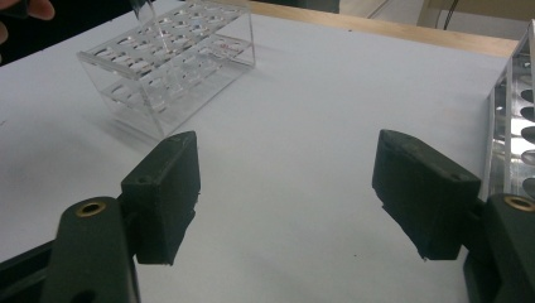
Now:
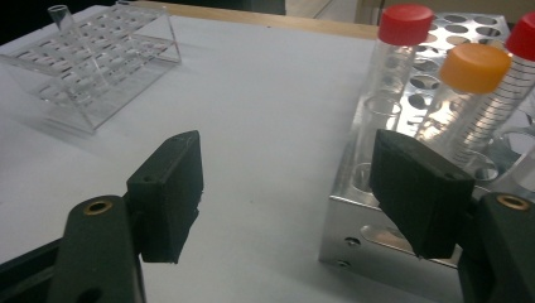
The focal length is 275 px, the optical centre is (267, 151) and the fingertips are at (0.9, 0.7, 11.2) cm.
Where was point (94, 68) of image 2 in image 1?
[167, 69]
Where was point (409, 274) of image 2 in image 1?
out of view
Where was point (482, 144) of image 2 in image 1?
out of view
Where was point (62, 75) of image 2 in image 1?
[141, 78]
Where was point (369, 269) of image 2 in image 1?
out of view
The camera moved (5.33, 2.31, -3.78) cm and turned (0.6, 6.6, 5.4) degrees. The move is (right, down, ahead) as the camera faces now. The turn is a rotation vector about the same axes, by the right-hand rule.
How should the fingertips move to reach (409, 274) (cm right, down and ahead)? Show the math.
In image 1: out of view, so can't triangulate
Estimated depth ≈ 14.9 cm
Right of the camera = (x - centre x) * depth / focal length = (409 - 267) * 14.9 / 275 = 7.7 cm
Down from the camera = (y - centre y) * depth / focal length = (274 - 151) * 14.9 / 275 = 6.7 cm
From the fingertips = (right, down, depth) - fingertips = (7.7, 6.7, 14.9) - (0.9, 0.7, 11.2) = (6.8, 6.0, 3.7) cm
Between the fingers? no
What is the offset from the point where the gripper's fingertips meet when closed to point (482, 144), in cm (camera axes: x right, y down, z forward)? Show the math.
In image 1: out of view, so can't triangulate
Estimated depth ≈ 13.5 cm
Right of the camera ≈ 10.7 cm
Down from the camera ≈ -0.3 cm
From the fingertips = (right, down, depth) - fingertips = (10.7, -0.3, 13.5) - (0.9, 0.7, 11.2) = (9.8, -1.0, 2.3) cm
Between the fingers? no
